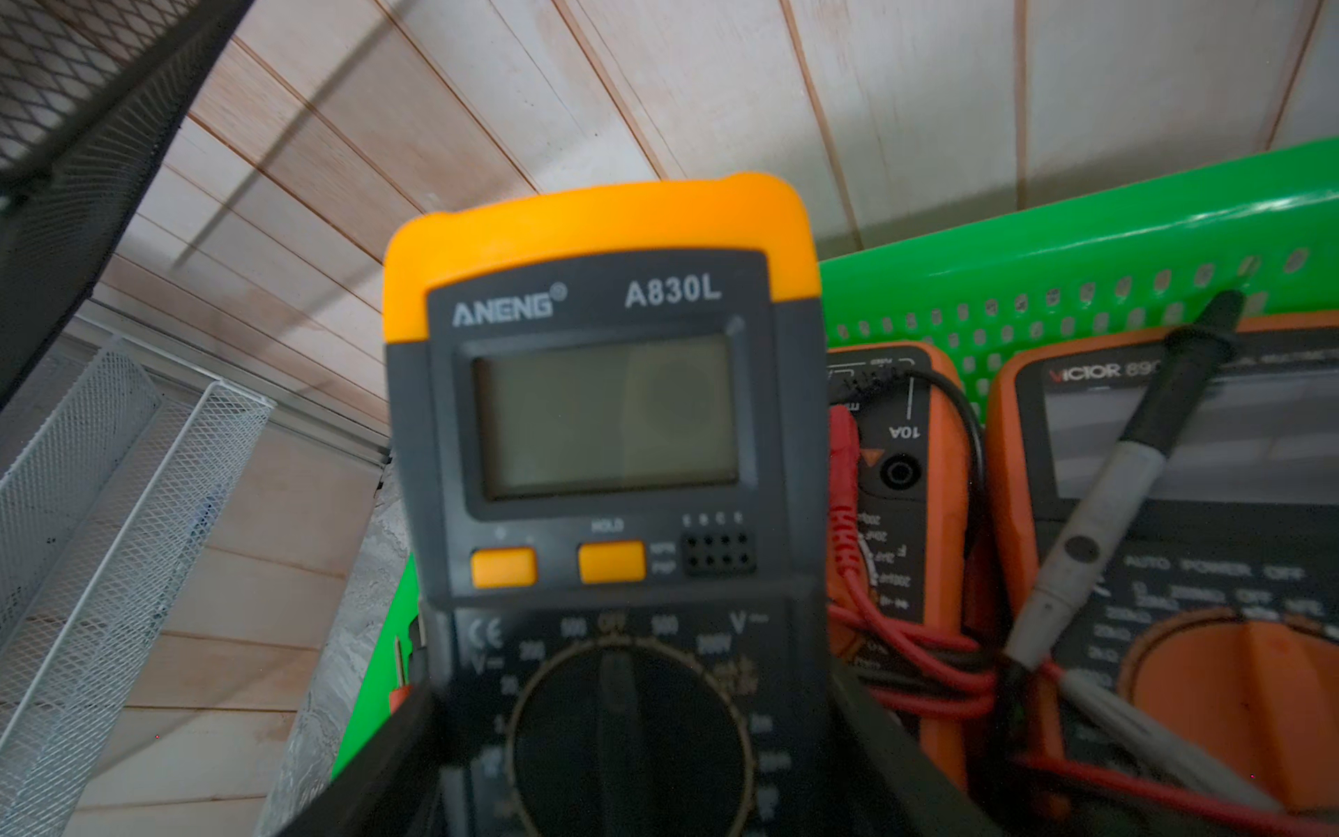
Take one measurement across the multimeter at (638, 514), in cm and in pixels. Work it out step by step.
Actual size ≈ 5.8 cm
Edges: (411, 533), (823, 500)
Apparent size = √((823 − 411)² + (533 − 500)²) = 413 px
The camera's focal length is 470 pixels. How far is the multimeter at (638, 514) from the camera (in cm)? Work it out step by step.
Depth = focal length × actual size / apparent size = 470 × 5.8 / 413 = 6.6 cm
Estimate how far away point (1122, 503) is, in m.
0.11
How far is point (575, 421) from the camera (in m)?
0.07
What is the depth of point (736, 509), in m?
0.06
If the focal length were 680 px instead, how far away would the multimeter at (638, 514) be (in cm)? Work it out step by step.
Depth = focal length × actual size / apparent size = 680 × 5.8 / 413 = 9.5 cm
